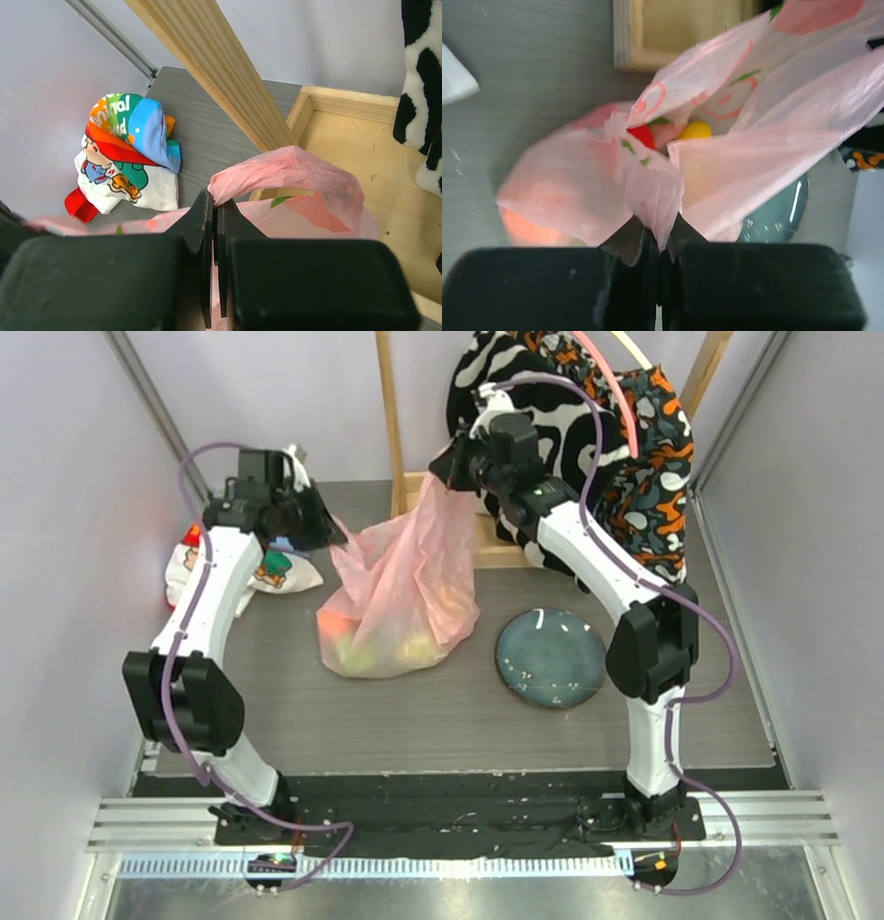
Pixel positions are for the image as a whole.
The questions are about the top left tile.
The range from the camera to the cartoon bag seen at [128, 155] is fifty-two centimetres.
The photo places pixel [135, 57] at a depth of sixty-nine centimetres.
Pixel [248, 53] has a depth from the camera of forty-eight centimetres.
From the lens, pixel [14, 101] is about fifty-four centimetres away.
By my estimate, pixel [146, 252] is three centimetres from the camera.
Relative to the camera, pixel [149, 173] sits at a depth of fifty-one centimetres.
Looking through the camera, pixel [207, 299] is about seven centimetres away.
